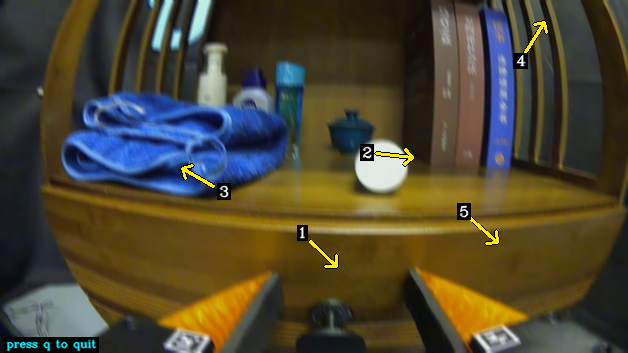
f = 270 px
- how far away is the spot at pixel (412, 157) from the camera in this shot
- approx. 378 millimetres
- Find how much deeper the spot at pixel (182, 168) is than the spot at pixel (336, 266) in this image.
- approx. 27 millimetres
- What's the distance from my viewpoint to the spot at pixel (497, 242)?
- approx. 127 millimetres
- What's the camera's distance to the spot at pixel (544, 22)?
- approx. 205 millimetres
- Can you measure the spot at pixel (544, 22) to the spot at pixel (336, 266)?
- approx. 432 millimetres
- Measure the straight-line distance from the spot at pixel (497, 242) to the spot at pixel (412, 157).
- approx. 265 millimetres
